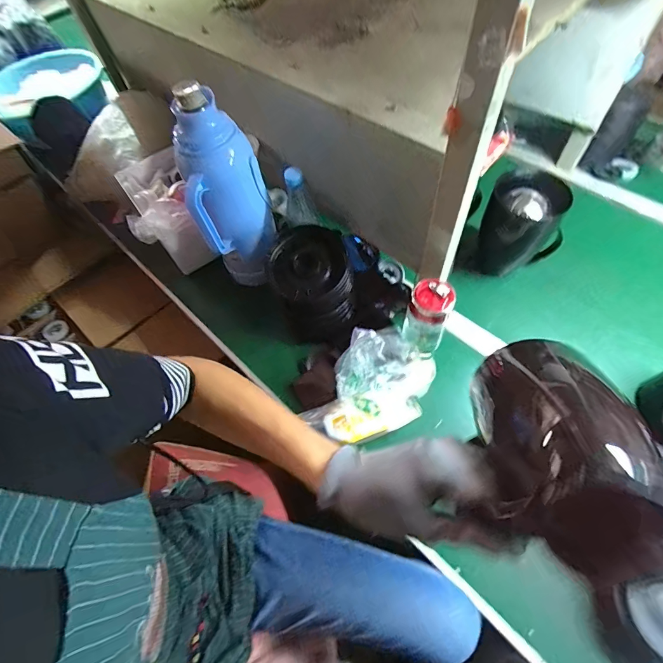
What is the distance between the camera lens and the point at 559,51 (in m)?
0.71

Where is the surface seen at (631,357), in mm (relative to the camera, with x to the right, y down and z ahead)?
(557, 49, 673)

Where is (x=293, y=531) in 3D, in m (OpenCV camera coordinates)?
(-0.057, 0.294, 0.534)

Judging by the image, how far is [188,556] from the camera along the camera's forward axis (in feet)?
1.48

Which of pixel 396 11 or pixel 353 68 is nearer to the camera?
pixel 353 68

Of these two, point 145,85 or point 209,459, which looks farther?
point 145,85

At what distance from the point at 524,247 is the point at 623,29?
45.6 centimetres

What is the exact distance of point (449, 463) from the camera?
28.1 cm

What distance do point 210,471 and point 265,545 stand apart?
21.0 cm

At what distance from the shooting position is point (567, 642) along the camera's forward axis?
0.47m

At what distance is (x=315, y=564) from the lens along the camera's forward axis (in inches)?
19.34

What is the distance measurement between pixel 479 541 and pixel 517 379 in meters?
0.19

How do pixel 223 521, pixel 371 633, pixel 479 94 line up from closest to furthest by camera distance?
pixel 479 94
pixel 371 633
pixel 223 521

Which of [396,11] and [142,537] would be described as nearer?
[142,537]

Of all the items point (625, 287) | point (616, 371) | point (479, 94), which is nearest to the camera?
point (479, 94)

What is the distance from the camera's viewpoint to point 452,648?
44.7cm

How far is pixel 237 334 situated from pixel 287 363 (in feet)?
0.56

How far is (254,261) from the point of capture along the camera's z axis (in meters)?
0.73

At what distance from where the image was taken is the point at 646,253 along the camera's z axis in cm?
79.5

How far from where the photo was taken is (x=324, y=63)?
673 mm

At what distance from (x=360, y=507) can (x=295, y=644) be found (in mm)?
475

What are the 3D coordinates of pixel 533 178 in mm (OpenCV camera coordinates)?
(356, -271, 640)

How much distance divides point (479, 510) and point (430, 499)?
3.5cm
